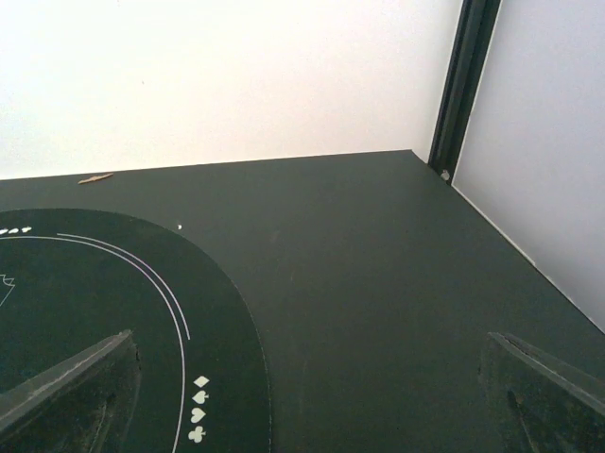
Input: I'm wondering how far pixel column 512, row 411 is from pixel column 464, row 333. Answer in cm.
Output: ~20.3 cm.
Input: Pixel column 308, row 127 or pixel column 512, row 411, which one's closer?
Output: Pixel column 512, row 411.
Input: How far does the camera sit from pixel column 87, row 29 (cm)?
Output: ~38.1 cm.
Input: Measured from the camera, is pixel column 170, row 305 farther than pixel column 577, row 208? (Y/N)
Output: N.
Input: Report the depth value at pixel column 464, row 333. Answer in cm.
Output: ~26.8 cm.
Input: I'd like the distance from the camera to pixel column 73, row 365. Answer in cm.
Output: ~7.4 cm.
